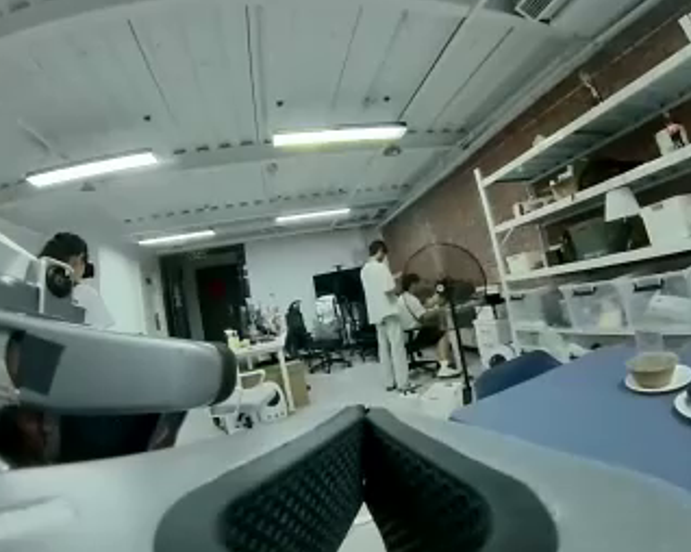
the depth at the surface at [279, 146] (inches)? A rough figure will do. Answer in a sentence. The surface at [279, 146] is at a depth of 128 inches.
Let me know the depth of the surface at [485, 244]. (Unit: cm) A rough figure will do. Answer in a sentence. In this image, the depth of the surface at [485, 244] is roughly 372 centimetres.
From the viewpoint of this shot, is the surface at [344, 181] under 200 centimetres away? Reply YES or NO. NO
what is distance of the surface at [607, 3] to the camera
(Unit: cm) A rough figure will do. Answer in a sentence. The range from the camera to the surface at [607, 3] is 129 centimetres.
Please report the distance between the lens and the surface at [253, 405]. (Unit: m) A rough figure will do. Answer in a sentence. Seen from the camera, the surface at [253, 405] lies at a depth of 2.46 metres.
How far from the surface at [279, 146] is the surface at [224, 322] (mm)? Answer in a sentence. The Euclidean distance from the surface at [224, 322] to the surface at [279, 146] measures 3180 millimetres.
